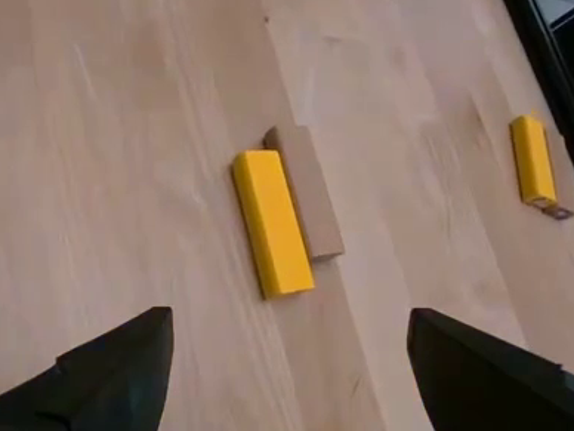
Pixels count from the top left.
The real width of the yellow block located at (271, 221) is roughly 2.7 cm.
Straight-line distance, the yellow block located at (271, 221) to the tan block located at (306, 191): 3.1 cm.
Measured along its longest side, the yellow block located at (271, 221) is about 7.5 cm.
